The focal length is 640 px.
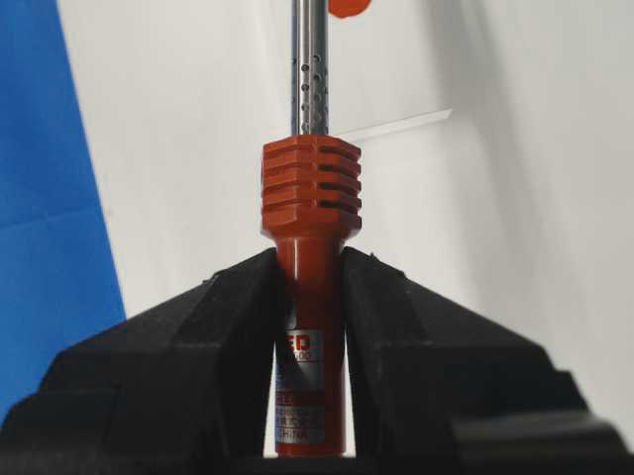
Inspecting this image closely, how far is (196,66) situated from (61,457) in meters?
0.22

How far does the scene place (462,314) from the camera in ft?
0.32

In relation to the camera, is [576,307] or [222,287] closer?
[222,287]

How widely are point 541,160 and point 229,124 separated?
12.1 centimetres

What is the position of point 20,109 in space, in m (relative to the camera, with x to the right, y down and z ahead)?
(-0.124, -0.058, 0.273)

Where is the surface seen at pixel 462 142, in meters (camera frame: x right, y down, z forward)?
(0.056, -0.040, 0.243)

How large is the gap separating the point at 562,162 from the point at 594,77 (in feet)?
0.11

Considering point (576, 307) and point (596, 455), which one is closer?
point (596, 455)

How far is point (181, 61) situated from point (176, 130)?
1.11 inches

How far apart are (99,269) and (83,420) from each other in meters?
0.21

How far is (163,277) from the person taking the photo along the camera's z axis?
10.11 inches

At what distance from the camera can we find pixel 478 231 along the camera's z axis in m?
0.24

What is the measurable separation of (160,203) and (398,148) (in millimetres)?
97

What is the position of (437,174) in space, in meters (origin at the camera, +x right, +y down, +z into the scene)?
(0.047, -0.027, 0.244)

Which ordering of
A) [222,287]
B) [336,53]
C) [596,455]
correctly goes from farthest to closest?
[336,53] > [222,287] > [596,455]

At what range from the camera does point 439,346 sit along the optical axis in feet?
0.28

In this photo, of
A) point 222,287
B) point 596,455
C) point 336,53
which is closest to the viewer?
point 596,455

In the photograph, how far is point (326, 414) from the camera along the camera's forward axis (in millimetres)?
143

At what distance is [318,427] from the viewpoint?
14.2cm

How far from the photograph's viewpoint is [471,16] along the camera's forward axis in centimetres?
24.6

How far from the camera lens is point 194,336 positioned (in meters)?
0.09

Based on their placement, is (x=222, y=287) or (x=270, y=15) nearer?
(x=222, y=287)

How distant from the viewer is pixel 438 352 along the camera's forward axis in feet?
0.27
